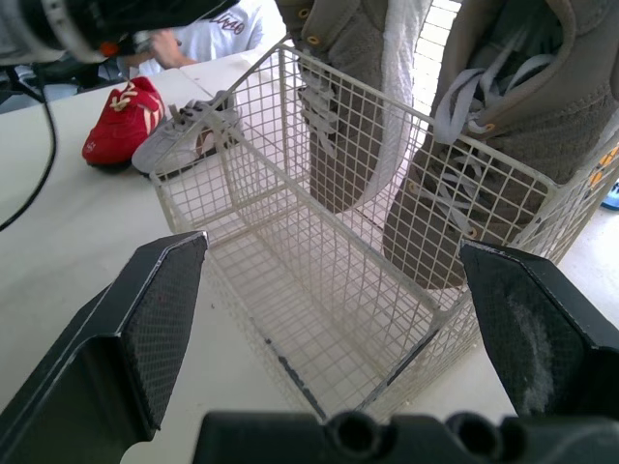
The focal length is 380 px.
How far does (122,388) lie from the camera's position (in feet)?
0.204

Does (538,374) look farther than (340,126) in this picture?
No

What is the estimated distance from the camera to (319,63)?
0.897 feet

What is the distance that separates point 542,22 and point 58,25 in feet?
0.855

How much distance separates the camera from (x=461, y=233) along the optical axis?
0.807ft

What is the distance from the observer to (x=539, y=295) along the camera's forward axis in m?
0.068

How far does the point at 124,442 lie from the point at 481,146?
189 mm

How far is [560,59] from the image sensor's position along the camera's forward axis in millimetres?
154

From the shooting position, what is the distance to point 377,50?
259 millimetres

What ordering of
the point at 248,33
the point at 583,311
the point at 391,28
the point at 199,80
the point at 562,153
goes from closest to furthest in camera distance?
the point at 583,311 → the point at 562,153 → the point at 391,28 → the point at 199,80 → the point at 248,33

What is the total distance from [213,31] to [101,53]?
875 millimetres

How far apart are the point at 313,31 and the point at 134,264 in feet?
0.774

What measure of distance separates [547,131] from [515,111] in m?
0.018

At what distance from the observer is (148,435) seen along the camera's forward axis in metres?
0.068

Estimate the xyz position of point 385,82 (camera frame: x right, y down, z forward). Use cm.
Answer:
(5.6, -10.7, 27.7)

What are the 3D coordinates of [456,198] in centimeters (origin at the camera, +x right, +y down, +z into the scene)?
(9.3, -1.9, 23.9)

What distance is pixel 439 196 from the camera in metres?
0.251

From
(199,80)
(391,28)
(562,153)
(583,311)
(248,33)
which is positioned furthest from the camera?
(248,33)

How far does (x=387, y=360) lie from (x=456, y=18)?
0.246 metres

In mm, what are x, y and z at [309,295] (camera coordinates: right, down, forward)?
(1, 63, 362)

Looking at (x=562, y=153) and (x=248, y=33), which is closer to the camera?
(x=562, y=153)

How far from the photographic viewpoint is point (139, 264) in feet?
0.239

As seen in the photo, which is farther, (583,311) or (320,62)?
(320,62)
